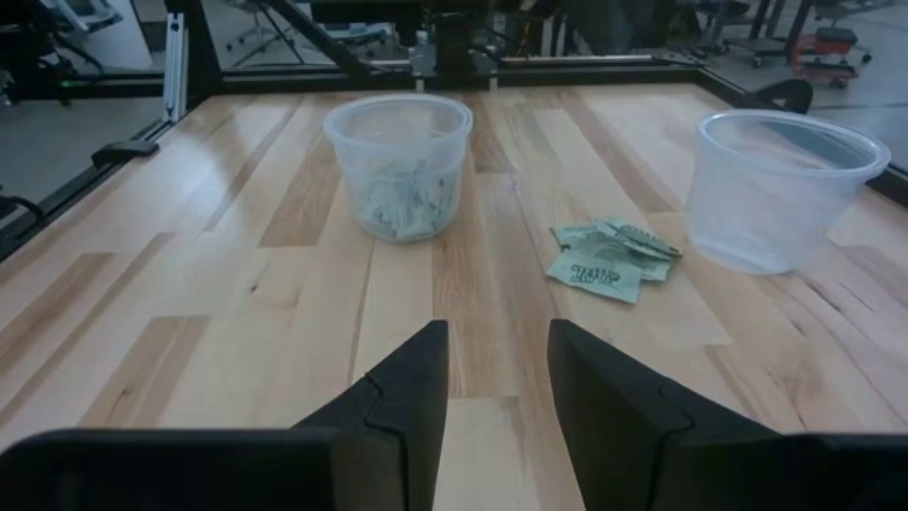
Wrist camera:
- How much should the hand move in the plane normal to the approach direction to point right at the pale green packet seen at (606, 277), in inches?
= right: 3.6; down: 2.7
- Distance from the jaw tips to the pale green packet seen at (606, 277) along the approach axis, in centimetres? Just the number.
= 19.4
